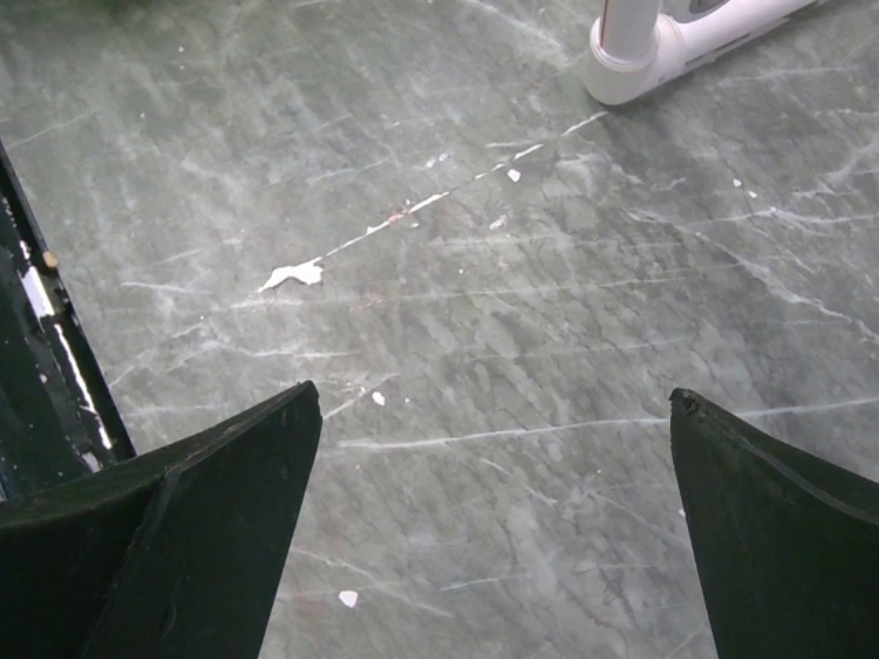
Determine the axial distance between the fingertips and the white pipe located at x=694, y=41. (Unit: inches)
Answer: 8.9 inches
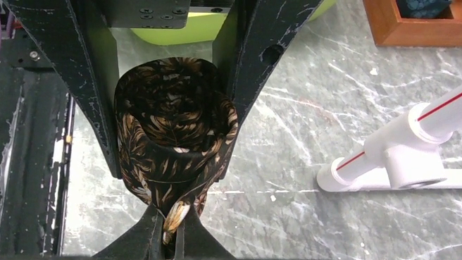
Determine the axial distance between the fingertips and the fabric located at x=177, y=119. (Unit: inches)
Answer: 0.6 inches
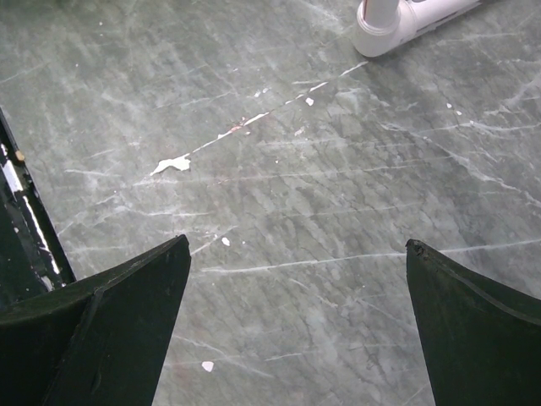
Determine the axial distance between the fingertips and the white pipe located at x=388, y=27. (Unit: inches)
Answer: 7.8 inches
